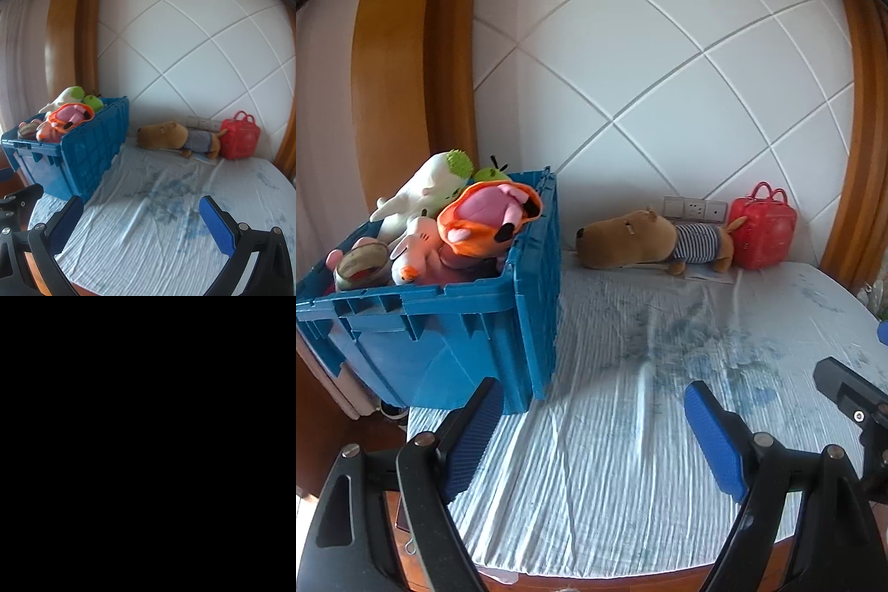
**Which is closer to the camera if you compare the blue plastic crate located at <90, 150> and the wrinkled pale blue sheet located at <167, 205>?**
The blue plastic crate.

**What's the range from the camera to the red bag located at <239, 136>? Give it in mm.**
Approx. 674 mm.

**Camera-to-brown capybara plush located at <165, 136> range? Give it in mm.**
Approx. 758 mm.

**How much distance separates the camera from the orange hood located at <70, 116>? Give it in mm.**
Approx. 342 mm.

**I'd like to know which is nearer the camera: pixel <144, 92> or pixel <64, 158>.**
Pixel <64, 158>.

